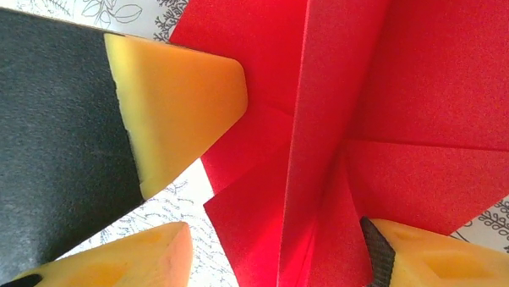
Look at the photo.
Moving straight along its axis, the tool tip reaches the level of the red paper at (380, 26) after 1.7 cm.
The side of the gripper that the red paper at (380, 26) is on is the right.
